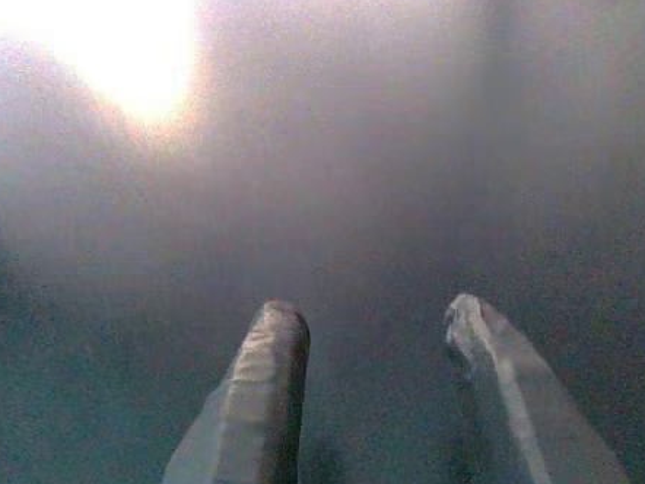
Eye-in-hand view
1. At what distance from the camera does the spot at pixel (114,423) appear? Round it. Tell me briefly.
Around 13 centimeters.
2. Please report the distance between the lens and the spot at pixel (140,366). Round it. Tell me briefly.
Roughly 15 centimeters from the viewpoint.
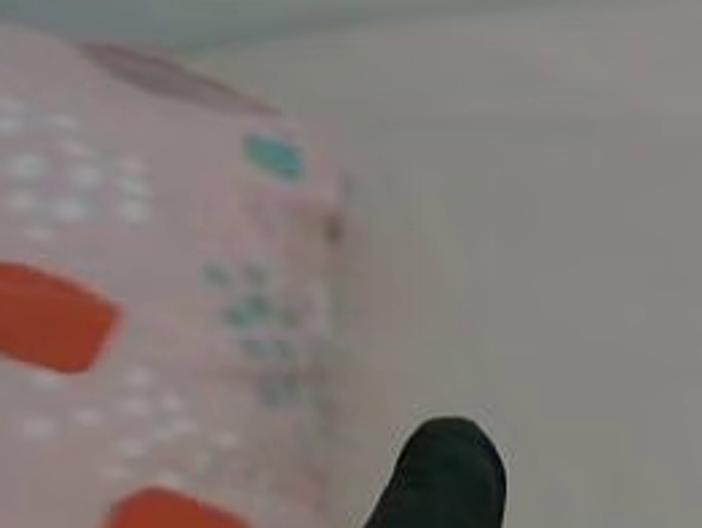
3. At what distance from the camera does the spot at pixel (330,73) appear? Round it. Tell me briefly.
Around 85 centimeters.
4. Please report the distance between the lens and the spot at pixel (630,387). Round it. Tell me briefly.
Roughly 50 centimeters from the viewpoint.
